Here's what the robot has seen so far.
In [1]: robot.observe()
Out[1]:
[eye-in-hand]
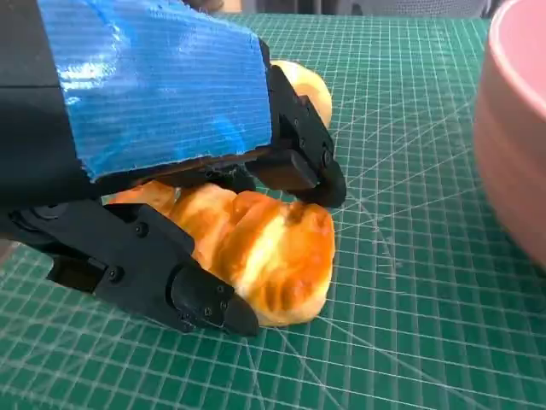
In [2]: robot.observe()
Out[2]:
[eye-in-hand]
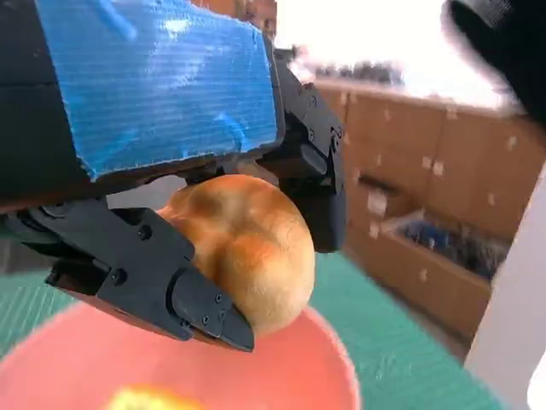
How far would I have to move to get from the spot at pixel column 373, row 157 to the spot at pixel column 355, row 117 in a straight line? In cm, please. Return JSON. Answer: {"answer_cm": 24.7}
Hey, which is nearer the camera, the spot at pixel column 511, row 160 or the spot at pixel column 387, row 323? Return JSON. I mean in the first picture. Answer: {"answer": "spot at pixel column 511, row 160"}
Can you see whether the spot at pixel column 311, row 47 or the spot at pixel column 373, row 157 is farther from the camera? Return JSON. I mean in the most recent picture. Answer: {"answer": "spot at pixel column 311, row 47"}
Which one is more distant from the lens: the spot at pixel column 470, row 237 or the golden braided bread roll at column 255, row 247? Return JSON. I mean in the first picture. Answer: {"answer": "spot at pixel column 470, row 237"}
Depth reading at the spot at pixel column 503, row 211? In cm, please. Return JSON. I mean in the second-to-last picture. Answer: {"answer_cm": 13.5}
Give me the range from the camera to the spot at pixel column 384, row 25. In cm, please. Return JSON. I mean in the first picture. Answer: {"answer_cm": 35.9}
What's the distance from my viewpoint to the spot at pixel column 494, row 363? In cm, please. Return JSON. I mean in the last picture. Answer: {"answer_cm": 79.0}
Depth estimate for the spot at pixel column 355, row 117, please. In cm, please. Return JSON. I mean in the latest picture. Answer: {"answer_cm": 181.7}
